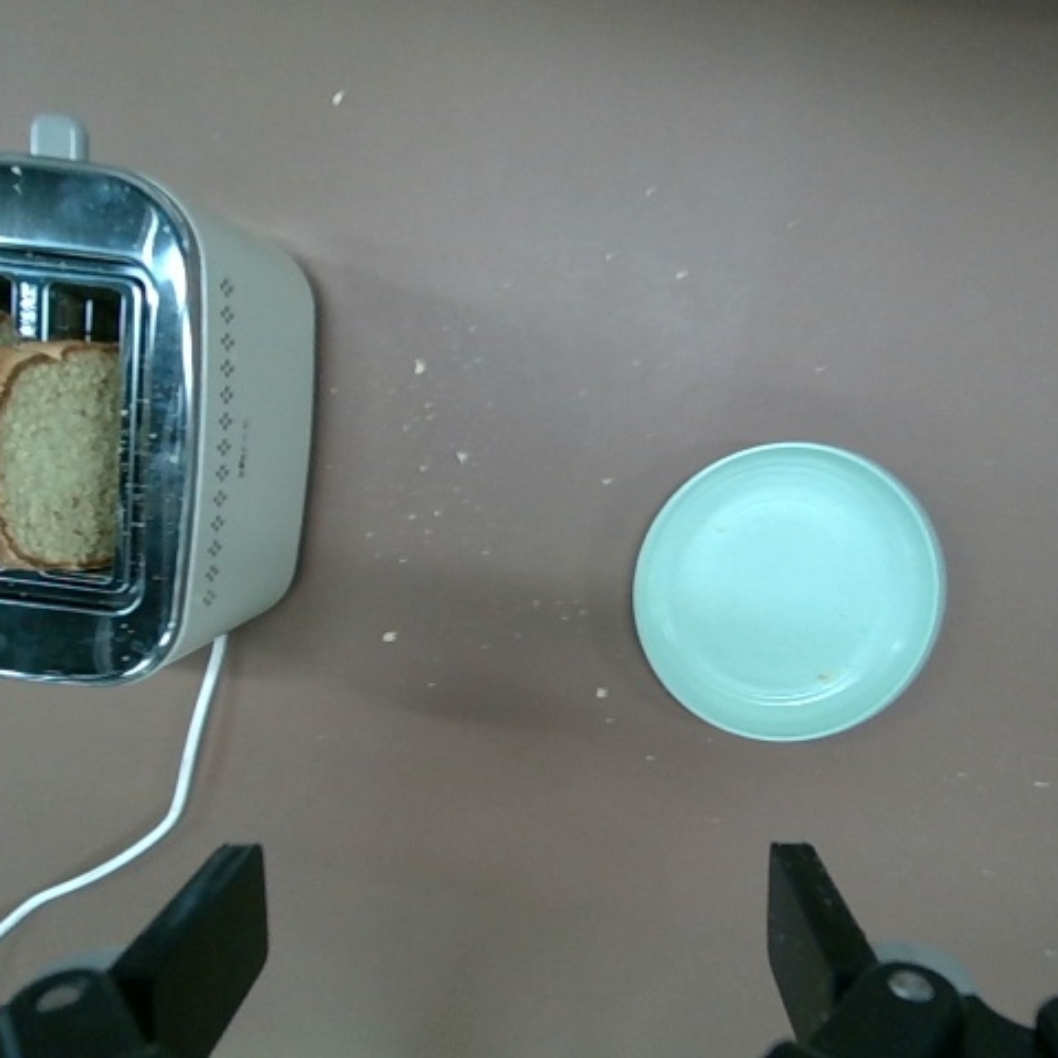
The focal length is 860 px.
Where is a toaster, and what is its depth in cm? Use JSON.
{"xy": [89, 252], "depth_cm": 38.5}
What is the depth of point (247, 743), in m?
0.607
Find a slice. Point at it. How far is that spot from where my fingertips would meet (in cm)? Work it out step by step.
Where the fingertips would meet: at (519, 861), depth ≈ 16.4 cm
Slice: at (40, 402), depth ≈ 37.3 cm
Forward = object depth - fingertip depth = 37.3 - 16.4 = 20.9 cm
Right of the fingertips ≈ -22.4 cm
Down from the fingertips ≈ -12.2 cm
Distance = √(forward² + right² + down²) = √(20.9² + (-22.4)² + (-12.2)²) = 33.0 cm
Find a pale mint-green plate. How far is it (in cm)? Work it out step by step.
Location: (790, 571)
Edge pixels: (633, 591), (944, 591)
Apparent size = 944 - 633 = 311 px
Actual size ≈ 20.3 cm
Depth = focal length × actual size / apparent size = 860 × 20.3 / 311 = 56.1 cm
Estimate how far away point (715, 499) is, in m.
0.562
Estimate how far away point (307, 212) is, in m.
0.556
